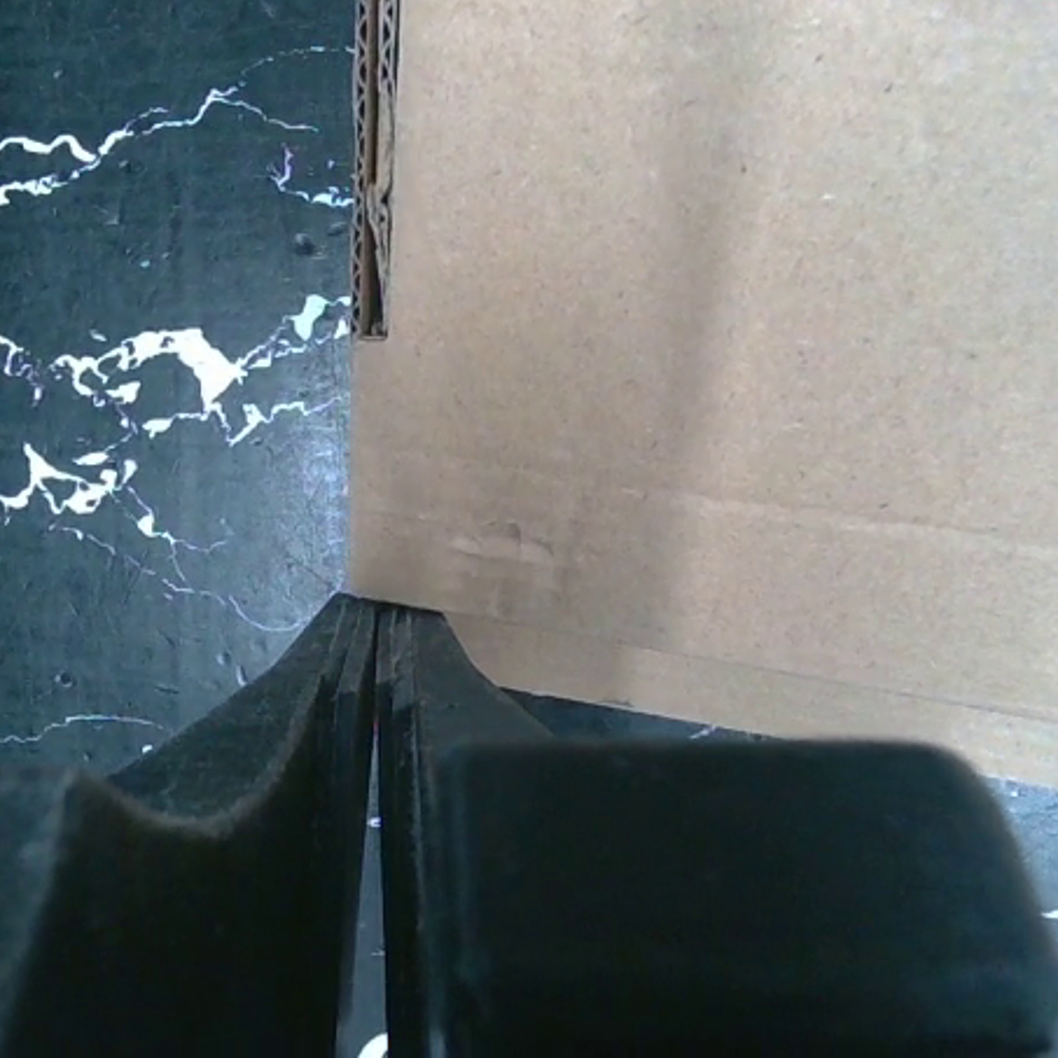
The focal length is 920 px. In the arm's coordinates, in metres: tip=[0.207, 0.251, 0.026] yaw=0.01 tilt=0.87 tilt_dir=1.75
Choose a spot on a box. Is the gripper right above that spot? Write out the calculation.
Box: pixel (753, 290)
Going straight down, the gripper lands at: (376, 609)
Error right in the picture: about 0.051 m
Error up in the picture: about 0.043 m
Picture right, in the arm's axes = (cos(yaw), sin(yaw)) = (cos(0.01), sin(0.01)) = (1.000, 0.010)
Picture up, in the arm's axes = (-sin(yaw), cos(yaw)) = (-0.010, 1.000)
Move = error right * picture right + error up * picture up = 0.051 * (1.000, 0.010) + 0.043 * (-0.010, 1.000) = (0.051, 0.044) m
New position = tip + move = (0.207, 0.251) + (0.051, 0.044) = (0.258, 0.295) m
Length of the move = sqrt(0.051^2 + 0.044^2) = 0.067 m
Lined up (within 0.02 m)? 0.067 >= 0.02, so no
